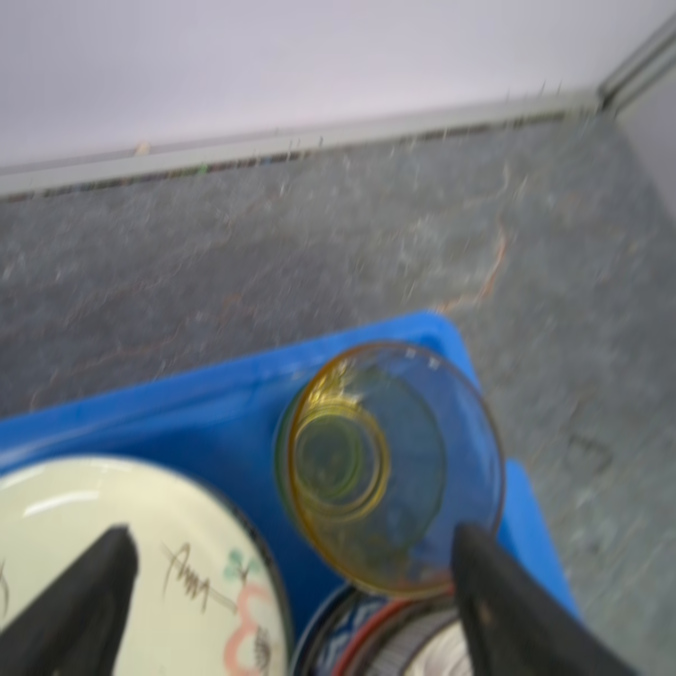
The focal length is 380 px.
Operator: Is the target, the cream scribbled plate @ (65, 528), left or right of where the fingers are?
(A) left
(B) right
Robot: (A)
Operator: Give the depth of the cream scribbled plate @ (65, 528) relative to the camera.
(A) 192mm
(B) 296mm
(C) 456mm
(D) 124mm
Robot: (A)
